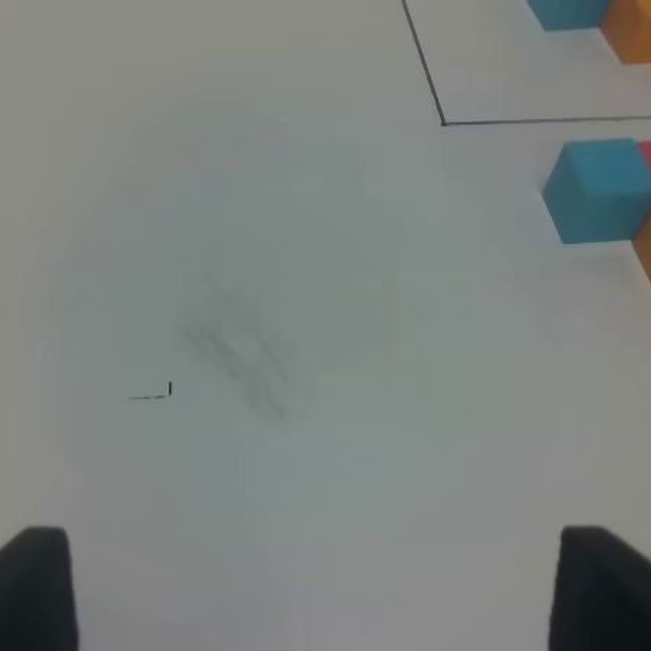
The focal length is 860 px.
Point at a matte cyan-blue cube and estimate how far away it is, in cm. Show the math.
Location: (600, 192)
Opposite edges: (597, 141), (604, 240)
Apparent size = √((604 - 597)² + (240 - 141)²) = 99 px
True size ≈ 5.1 cm
Depth = focal length · true size / apparent size = 860 · 5.1 / 99 = 44.3 cm
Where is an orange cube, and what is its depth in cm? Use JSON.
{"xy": [646, 31], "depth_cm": 53.4}
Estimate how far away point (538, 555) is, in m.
0.356
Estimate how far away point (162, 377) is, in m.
0.396
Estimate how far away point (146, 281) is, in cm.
42.7
